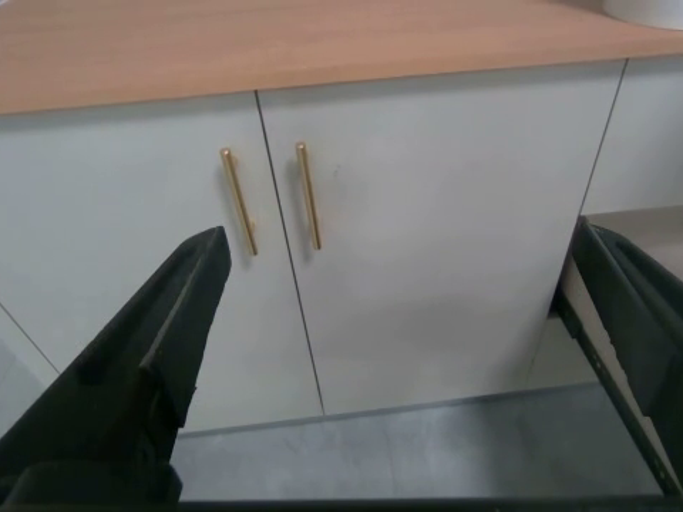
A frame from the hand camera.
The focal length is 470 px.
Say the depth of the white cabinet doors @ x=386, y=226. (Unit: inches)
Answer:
24 in.
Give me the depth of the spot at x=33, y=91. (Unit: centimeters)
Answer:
46 cm.
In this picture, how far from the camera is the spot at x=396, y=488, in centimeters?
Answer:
94 cm.
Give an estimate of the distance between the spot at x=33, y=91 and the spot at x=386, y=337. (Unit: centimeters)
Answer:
57 cm.
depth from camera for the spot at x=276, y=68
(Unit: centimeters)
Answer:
46 cm.
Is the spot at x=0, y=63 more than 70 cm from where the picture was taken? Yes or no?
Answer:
No.
